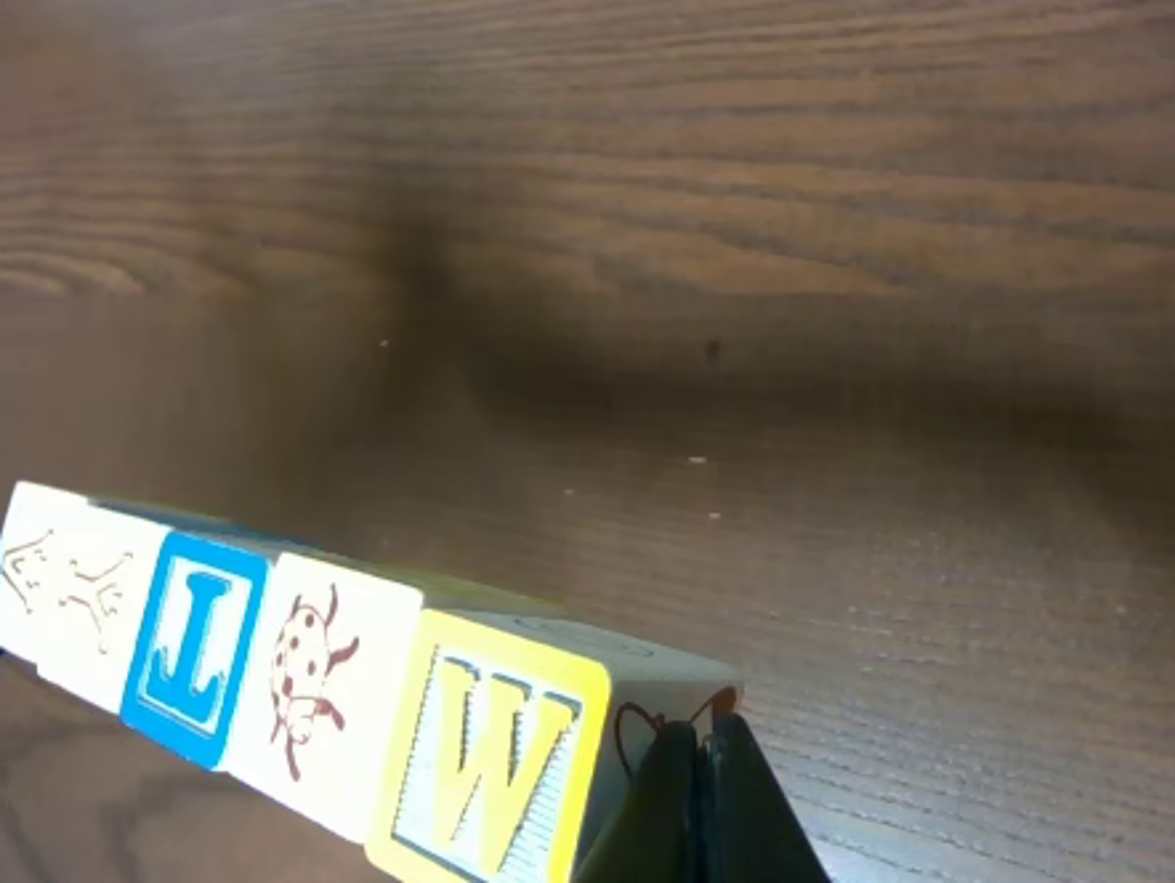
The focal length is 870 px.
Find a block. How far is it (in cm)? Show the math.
Location: (341, 615)
Endpoints: (293, 810), (350, 569)
Span in pixels = √((350 - 293)² + (810 - 569)²) = 248 px
Real span ≈ 3.1 cm
Distance from the camera = focal length · real span / span in pixels = 870 · 3.1 / 248 = 10.9 cm
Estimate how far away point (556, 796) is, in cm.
9.0
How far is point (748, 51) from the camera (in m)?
0.278
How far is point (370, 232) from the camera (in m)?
0.334
